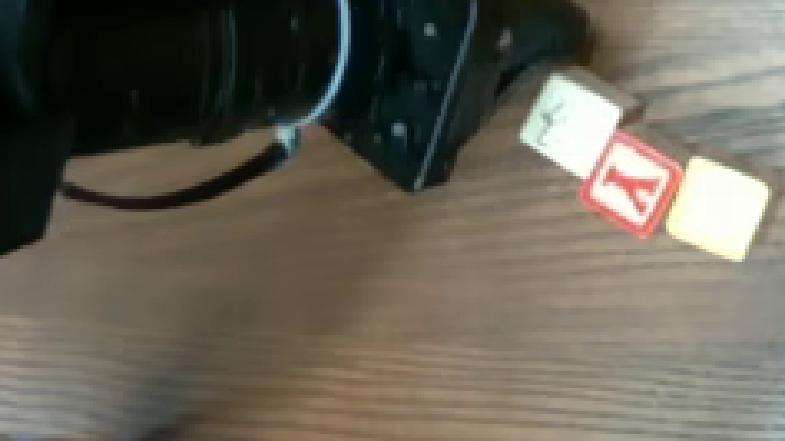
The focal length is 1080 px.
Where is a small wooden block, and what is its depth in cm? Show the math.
Position in the image: (720, 210)
Edges: (680, 194), (760, 225)
Apparent size = sqrt((760 - 680)^2 + (225 - 194)^2) = 86 px
True size: about 3.0 cm
Depth = focal length * true size / apparent size = 1080 * 3.0 / 86 = 37.7 cm
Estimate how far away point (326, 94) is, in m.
0.30
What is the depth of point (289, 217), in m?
0.48
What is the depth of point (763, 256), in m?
0.41
